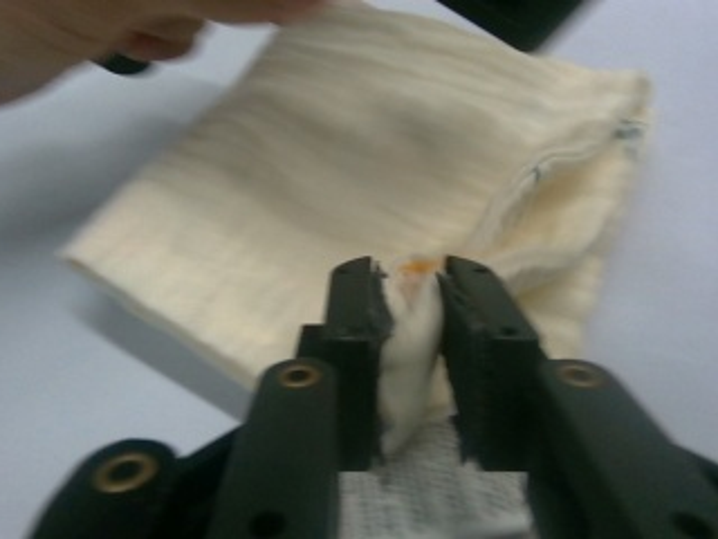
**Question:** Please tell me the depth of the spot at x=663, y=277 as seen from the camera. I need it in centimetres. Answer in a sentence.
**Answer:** The distance from the camera to the spot at x=663, y=277 is 14.9 cm.

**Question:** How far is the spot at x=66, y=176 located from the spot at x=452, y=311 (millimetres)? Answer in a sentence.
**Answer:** The direct distance between the spot at x=66, y=176 and the spot at x=452, y=311 works out to 197 mm.

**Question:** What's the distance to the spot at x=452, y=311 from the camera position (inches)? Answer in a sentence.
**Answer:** The camera sees the spot at x=452, y=311 at a depth of 3.5 in.

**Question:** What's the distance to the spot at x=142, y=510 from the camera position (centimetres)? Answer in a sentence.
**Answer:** From the viewpoint of this photo, the spot at x=142, y=510 is 5.0 cm away.

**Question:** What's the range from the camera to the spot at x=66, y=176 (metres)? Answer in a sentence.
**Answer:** Measured from the camera, the spot at x=66, y=176 is 0.214 m away.

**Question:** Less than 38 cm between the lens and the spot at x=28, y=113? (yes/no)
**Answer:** yes

